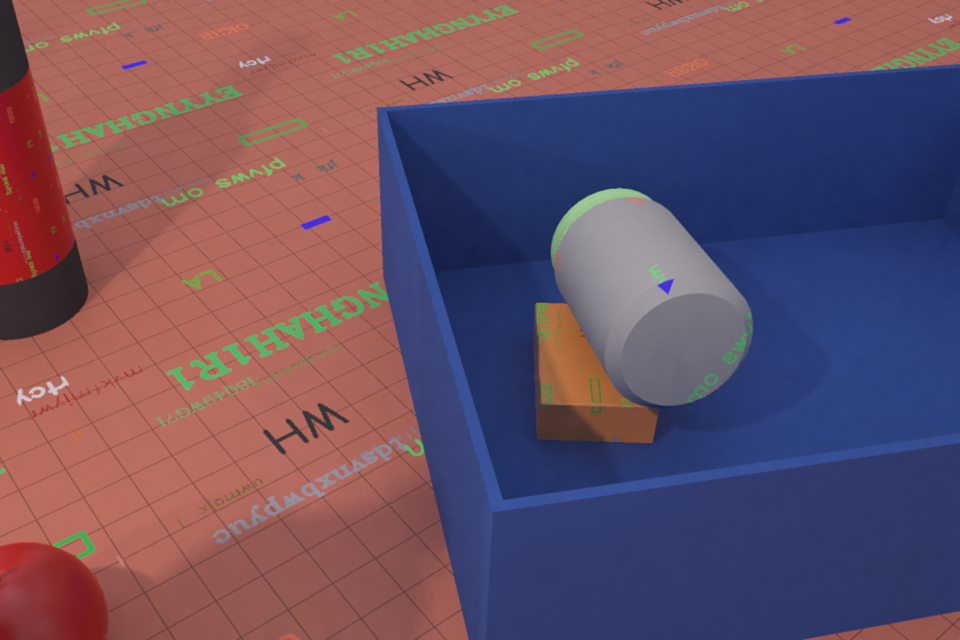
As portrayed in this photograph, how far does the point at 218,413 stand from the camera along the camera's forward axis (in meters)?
0.566

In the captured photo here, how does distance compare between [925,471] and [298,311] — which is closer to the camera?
[925,471]

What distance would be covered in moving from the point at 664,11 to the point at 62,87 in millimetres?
554

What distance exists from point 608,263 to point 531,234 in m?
0.159

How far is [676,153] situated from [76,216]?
403 mm

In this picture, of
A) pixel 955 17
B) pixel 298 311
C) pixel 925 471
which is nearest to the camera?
pixel 925 471

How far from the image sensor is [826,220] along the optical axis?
709 millimetres

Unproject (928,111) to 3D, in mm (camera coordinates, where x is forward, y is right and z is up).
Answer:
(668, 289, 134)

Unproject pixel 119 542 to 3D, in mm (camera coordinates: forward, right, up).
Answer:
(497, -172, -106)

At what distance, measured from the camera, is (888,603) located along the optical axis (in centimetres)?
46.2

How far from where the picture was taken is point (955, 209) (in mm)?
716

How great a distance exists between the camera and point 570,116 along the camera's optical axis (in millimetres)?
614

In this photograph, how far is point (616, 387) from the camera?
19.72 inches

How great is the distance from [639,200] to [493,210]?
121mm

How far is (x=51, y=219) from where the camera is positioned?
58.5cm

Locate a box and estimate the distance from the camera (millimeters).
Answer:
(579, 387), 545 millimeters

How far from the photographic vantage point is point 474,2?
1.009m

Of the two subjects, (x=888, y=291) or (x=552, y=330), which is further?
(x=888, y=291)
